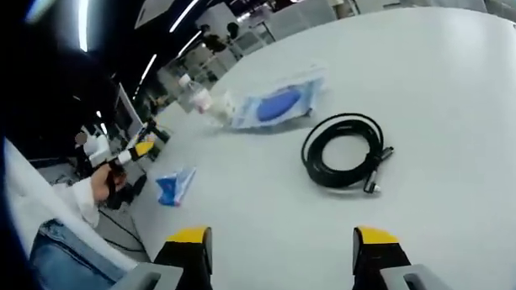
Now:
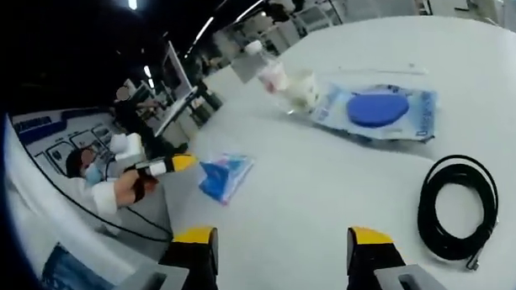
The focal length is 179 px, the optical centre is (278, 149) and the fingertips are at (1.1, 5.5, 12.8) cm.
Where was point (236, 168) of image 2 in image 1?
[183, 175]
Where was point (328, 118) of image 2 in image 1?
[244, 123]
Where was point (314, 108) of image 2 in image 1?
[233, 118]
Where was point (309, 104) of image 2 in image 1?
[228, 116]
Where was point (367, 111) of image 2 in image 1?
[269, 109]
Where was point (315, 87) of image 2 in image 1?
[231, 101]
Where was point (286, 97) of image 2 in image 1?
[213, 115]
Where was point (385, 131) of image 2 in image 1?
[281, 118]
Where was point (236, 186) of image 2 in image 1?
[184, 189]
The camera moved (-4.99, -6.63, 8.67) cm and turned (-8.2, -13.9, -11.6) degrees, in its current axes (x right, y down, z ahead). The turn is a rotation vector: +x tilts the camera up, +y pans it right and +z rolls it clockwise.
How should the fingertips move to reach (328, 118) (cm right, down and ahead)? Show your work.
Match in image 1: (244, 123)
Lens distortion: too large to triangulate
Depth by eye ≈ 30.0 cm
Right of the camera ≈ 8.7 cm
Down from the camera ≈ -5.3 cm
From the fingertips = (right, down, depth) - fingertips = (8.7, -5.3, 30.0) - (1.1, 5.5, 12.8) = (7.6, -10.8, 17.2) cm
Between the fingers? no
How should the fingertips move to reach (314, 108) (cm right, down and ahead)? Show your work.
Match in image 1: (233, 118)
Lens distortion: too large to triangulate
Depth by eye ≈ 32.4 cm
Right of the camera ≈ 6.7 cm
Down from the camera ≈ -7.6 cm
From the fingertips = (right, down, depth) - fingertips = (6.7, -7.6, 32.4) - (1.1, 5.5, 12.8) = (5.6, -13.1, 19.6) cm
Between the fingers? no
